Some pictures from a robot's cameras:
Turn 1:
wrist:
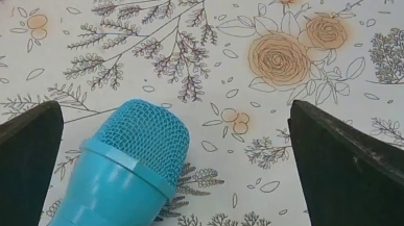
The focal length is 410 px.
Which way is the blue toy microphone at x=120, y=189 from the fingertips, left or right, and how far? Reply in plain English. Estimate: 2.3 centimeters to the left.
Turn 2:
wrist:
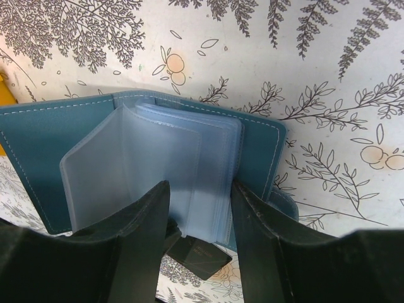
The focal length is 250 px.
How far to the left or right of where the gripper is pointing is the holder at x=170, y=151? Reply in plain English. From here, 1.6 centimeters to the left.
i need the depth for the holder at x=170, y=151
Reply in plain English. Somewhere near 13.8 centimeters.
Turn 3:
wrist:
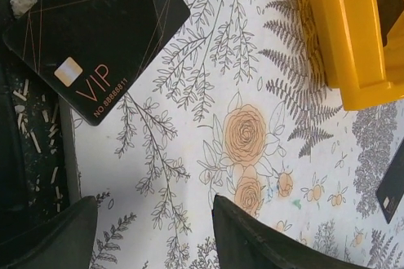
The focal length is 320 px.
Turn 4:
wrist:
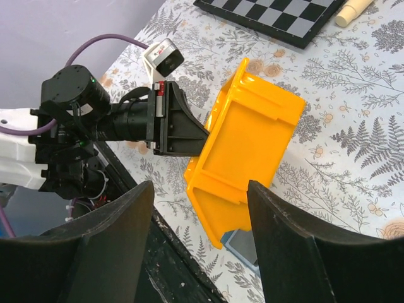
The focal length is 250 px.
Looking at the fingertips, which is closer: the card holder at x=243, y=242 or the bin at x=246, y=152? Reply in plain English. The bin.
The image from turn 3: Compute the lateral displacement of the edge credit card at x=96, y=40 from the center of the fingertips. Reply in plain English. About 2.6 centimeters to the left.
